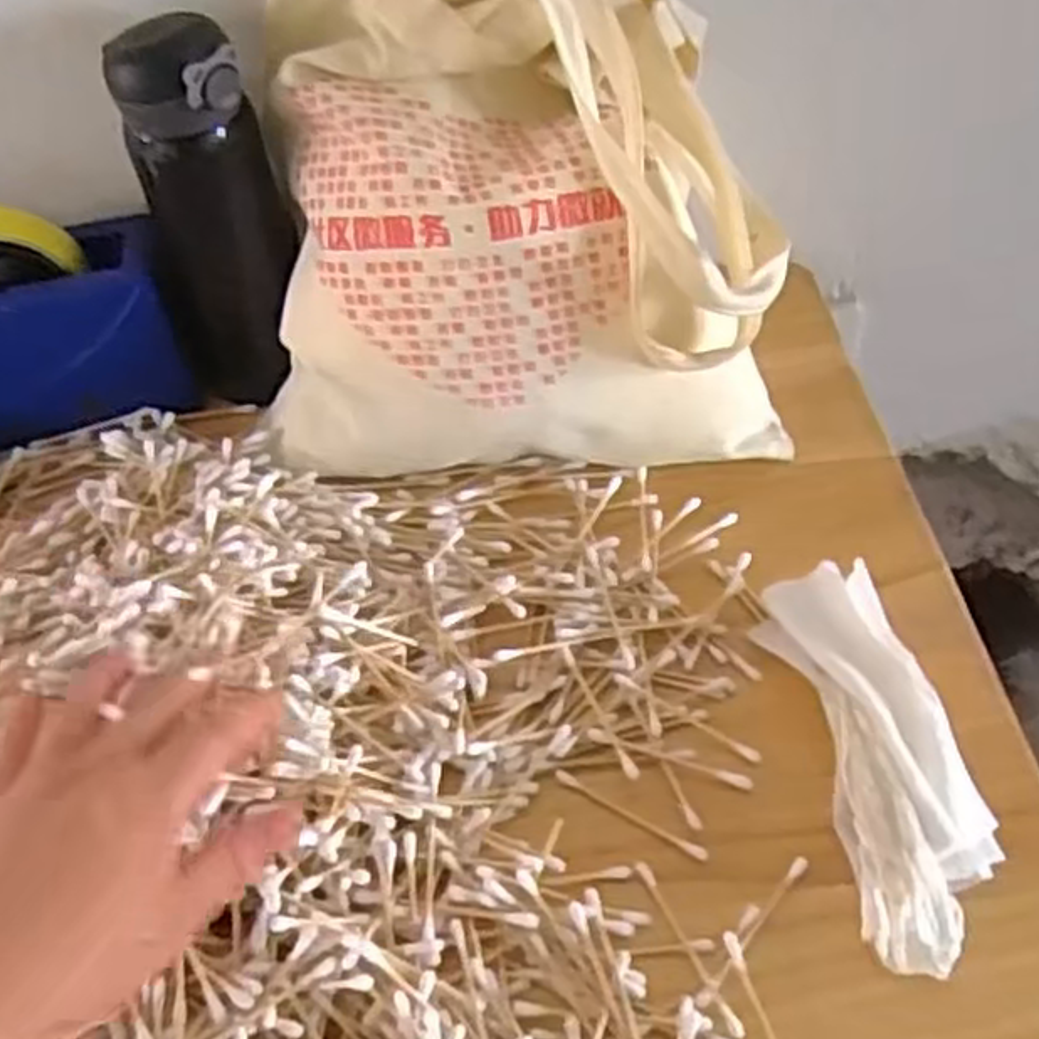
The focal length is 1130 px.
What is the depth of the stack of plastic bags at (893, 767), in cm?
48.0
